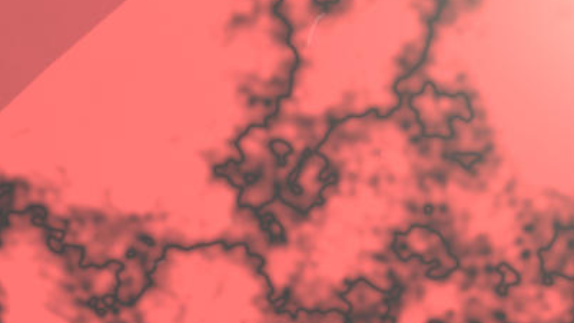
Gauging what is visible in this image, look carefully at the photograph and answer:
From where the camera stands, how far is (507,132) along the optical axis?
169mm

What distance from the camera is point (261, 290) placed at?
175 mm

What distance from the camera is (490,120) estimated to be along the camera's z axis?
169mm

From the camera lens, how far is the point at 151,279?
175mm

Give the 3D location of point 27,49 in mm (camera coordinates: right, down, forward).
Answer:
(-56, -24, 169)

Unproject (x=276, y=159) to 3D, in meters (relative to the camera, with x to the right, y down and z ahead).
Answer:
(-0.002, 0.000, 0.171)

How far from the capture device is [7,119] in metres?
0.17

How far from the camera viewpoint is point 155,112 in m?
0.17

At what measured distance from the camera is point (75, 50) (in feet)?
0.55

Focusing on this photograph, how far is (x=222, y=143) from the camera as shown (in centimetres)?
17.1

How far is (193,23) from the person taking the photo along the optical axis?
16.7 cm
